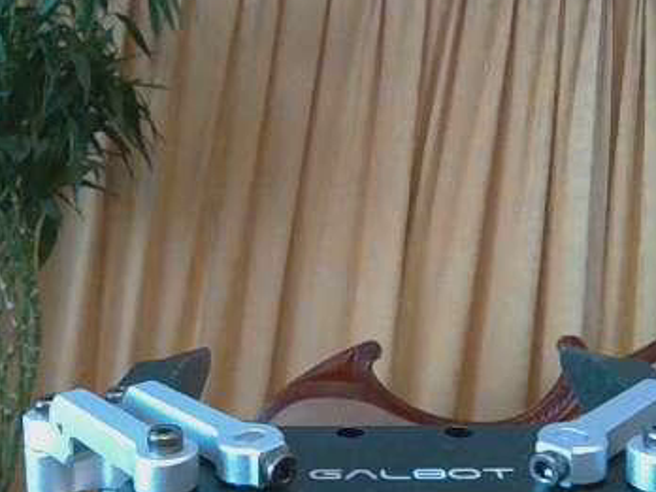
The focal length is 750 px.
Give an estimate of the distance between pixel (364,246) and pixel (451,208). (Unit: m) -> I'd say 0.34 m.
Identify whichever of pixel (53,63) and pixel (344,321) lies farther from the camera. -> Pixel (344,321) is deeper.
From the camera, how far is pixel (451,208) in m? -> Roughly 2.65 m.
At what distance from the camera does pixel (364,246) appear in m? -> It's 2.64 m away.
How far is pixel (508,374) from me, looking through this camera in m? -> 2.58 m, roughly.
Find the depth of pixel (272,296). (Unit: m) -> Around 2.63 m.
What distance is there between pixel (272,296) and pixel (434,198) in m? -> That's roughly 0.67 m.
Estimate, in the real 3D scene, the distance from pixel (508,374) to pixel (344,321). (Unit: m) -> Estimated: 0.60 m.
